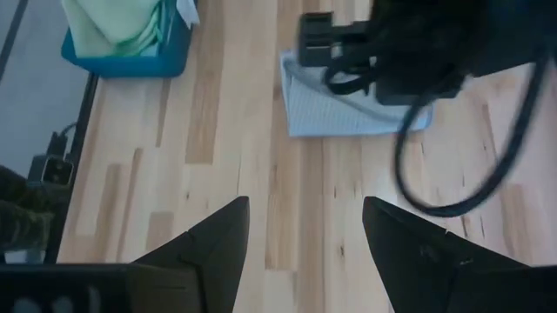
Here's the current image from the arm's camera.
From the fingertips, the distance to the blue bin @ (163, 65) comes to 0.419m.
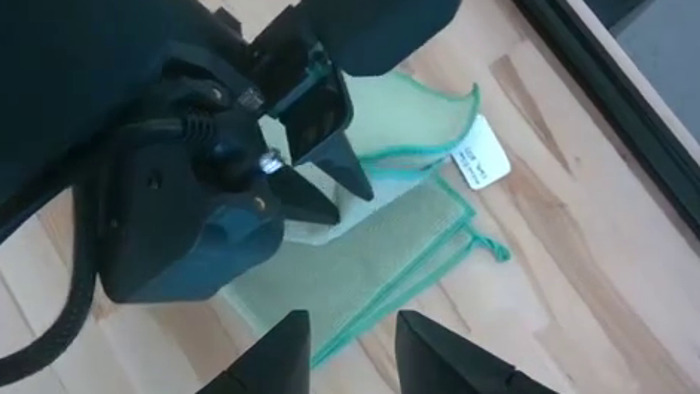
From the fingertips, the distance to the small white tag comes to 0.289m.
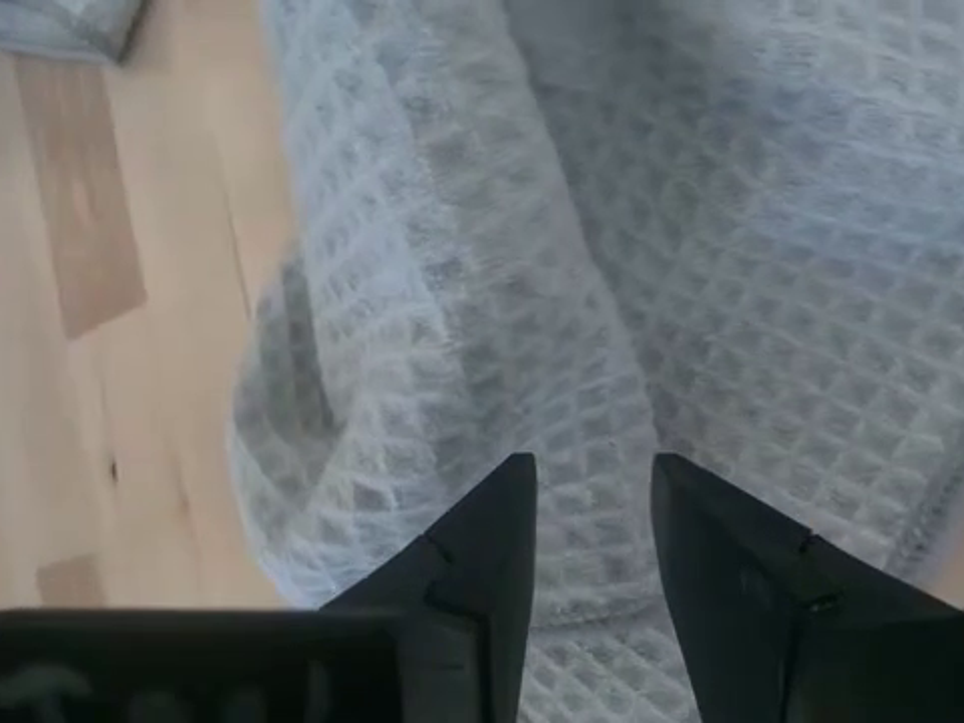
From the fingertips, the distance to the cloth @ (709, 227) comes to 0.059m.
